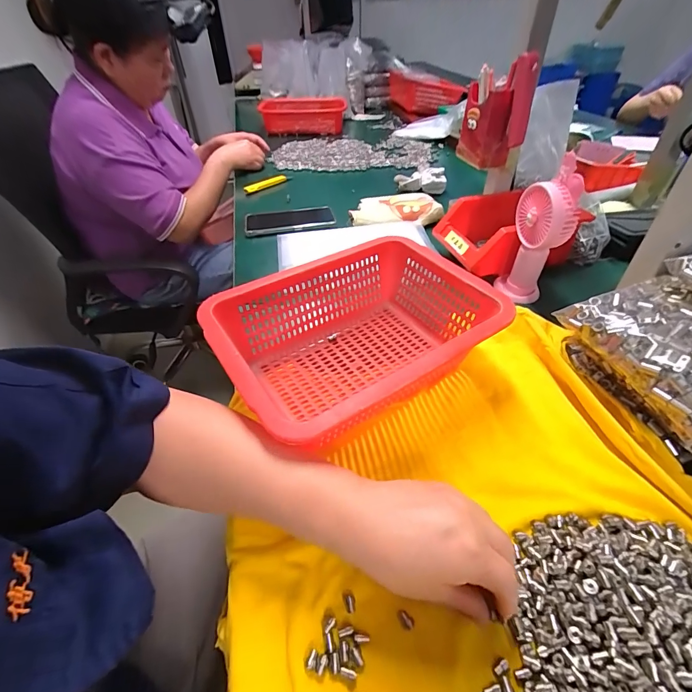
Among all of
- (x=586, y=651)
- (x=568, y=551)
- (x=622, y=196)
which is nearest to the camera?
(x=586, y=651)

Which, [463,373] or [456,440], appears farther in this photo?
[463,373]

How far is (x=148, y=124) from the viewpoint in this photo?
2.649ft

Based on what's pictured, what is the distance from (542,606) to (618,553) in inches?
2.72

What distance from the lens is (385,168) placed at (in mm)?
955

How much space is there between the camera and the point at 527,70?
46.0 cm

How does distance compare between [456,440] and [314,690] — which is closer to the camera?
[314,690]

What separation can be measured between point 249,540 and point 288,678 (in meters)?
0.09

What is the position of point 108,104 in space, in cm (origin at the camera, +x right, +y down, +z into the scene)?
(-47.4, -48.1, 72.7)

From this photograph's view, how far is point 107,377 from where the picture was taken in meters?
0.25

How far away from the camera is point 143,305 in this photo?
1036mm

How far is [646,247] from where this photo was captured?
360 millimetres

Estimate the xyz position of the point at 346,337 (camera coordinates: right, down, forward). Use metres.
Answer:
(0.000, -0.010, 0.439)

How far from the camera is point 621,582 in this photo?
0.777 ft

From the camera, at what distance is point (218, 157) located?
2.954 feet

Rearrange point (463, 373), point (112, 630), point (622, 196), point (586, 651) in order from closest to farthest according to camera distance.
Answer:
point (112, 630) < point (586, 651) < point (463, 373) < point (622, 196)

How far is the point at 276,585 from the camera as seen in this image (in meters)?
0.26

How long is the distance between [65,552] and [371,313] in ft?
1.19

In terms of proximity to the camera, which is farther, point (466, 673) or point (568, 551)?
point (568, 551)

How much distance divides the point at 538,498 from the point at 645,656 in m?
0.11

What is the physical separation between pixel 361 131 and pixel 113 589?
1472mm

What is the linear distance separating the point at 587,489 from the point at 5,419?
1.345ft

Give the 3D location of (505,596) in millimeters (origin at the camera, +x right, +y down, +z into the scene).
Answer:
(98, 154, 224)
